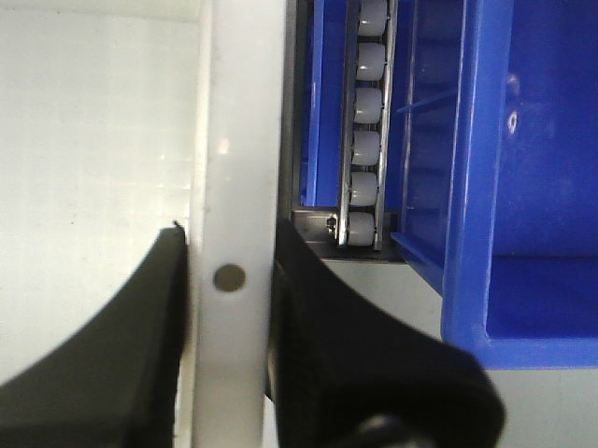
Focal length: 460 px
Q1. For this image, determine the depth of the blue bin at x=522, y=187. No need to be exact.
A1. 15 in

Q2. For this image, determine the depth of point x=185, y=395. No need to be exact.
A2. 4 in

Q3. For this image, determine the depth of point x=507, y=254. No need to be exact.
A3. 15 in

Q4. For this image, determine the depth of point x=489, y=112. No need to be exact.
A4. 7 in

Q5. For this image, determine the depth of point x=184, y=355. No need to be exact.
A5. 4 in

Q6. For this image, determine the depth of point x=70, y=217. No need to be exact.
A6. 12 in

